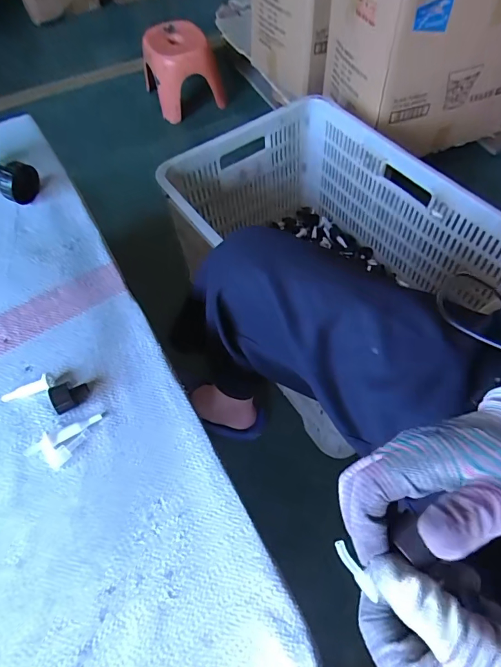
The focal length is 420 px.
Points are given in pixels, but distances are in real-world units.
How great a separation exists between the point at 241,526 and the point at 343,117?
90.8cm

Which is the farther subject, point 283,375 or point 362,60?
point 362,60

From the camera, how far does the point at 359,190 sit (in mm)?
1007

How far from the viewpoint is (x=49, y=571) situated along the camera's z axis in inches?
14.52

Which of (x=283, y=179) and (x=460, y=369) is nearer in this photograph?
(x=460, y=369)

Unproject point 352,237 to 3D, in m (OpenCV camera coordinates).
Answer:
(0.276, -0.260, 1.135)

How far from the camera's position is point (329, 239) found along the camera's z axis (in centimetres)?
112.8

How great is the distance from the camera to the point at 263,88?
172.4 cm

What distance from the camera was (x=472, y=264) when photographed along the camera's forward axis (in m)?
0.808

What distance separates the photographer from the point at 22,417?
452 millimetres

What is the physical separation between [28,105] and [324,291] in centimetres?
229.4

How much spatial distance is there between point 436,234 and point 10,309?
2.518ft

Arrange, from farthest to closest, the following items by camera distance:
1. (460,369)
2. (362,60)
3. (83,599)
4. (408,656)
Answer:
(362,60), (460,369), (83,599), (408,656)

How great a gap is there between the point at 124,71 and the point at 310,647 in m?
2.519

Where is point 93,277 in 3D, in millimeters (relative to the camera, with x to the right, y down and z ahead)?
(-207, -73, 551)

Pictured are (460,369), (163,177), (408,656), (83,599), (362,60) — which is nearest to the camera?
(408,656)

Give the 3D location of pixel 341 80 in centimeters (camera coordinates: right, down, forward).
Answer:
(23.9, -66.2, 109.6)

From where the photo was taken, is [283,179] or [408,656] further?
[283,179]

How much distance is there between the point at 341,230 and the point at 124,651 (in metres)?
1.041

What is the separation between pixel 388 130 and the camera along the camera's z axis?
1059mm

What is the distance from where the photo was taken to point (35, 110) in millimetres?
2107

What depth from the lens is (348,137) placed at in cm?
96.5

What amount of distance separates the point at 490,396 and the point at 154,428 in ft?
1.007
